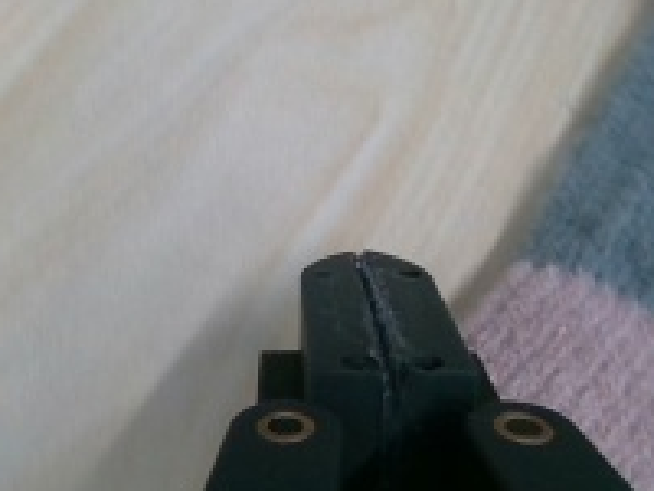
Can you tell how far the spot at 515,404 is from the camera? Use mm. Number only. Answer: 77
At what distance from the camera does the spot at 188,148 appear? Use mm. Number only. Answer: 129
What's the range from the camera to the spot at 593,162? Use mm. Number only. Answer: 136
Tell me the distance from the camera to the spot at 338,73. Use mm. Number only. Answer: 138
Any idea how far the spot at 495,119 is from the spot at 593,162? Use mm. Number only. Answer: 20
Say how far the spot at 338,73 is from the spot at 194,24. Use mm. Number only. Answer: 30
